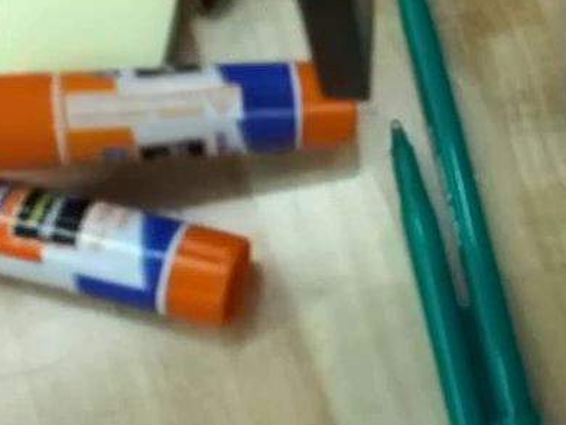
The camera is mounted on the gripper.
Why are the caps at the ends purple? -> The caps are orange, not purple.
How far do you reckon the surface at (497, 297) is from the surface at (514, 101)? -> about 4.5 centimeters
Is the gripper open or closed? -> I can't tell, because only one dark piece that may be a gripper finger is clearly in view.
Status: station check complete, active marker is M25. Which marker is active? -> The active marker is M25.
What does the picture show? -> Two glue sticks and a green pen-like object with its cap or clip lie on a light wooden surface, with a pale yellow item at the top left and a dark piece at the top.
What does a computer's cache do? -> A cache keeps frequently used data close at hand so it can be accessed faster.
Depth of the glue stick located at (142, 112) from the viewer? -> about 21.3 centimeters
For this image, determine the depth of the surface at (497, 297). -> about 20.7 centimeters
